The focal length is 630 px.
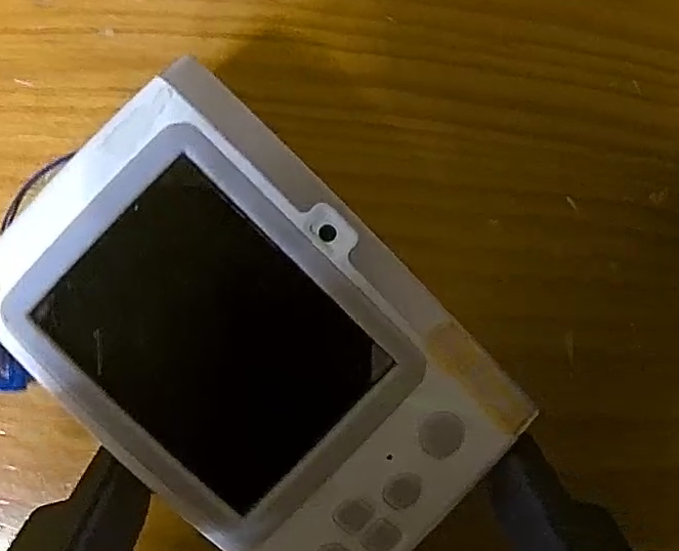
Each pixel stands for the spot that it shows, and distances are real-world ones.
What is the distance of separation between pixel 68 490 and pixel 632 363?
0.128 meters

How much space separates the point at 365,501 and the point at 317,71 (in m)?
0.083

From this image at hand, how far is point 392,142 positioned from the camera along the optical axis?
0.127 m

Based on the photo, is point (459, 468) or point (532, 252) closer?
point (459, 468)

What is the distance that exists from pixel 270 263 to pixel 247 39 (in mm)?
59

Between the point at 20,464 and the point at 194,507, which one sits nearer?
the point at 194,507

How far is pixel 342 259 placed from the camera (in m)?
0.089

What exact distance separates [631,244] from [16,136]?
13.7cm

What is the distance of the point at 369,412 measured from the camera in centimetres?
9.4

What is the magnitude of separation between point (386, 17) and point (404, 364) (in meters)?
0.076

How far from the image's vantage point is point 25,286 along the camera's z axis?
0.082 m

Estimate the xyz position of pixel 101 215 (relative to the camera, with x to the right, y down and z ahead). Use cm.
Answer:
(-3.3, -0.8, 8.3)

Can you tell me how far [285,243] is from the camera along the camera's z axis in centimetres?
8.8

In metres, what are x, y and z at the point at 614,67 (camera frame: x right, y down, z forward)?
(0.066, -0.049, 0.134)

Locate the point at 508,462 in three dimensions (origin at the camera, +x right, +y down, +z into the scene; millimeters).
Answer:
(29, 32, 102)

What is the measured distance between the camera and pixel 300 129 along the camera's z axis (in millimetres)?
124

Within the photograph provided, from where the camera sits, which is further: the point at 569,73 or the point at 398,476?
the point at 569,73

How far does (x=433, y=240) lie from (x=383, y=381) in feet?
0.140

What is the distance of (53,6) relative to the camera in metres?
0.117

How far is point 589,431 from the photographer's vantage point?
0.435 feet

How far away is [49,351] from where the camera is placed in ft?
0.277
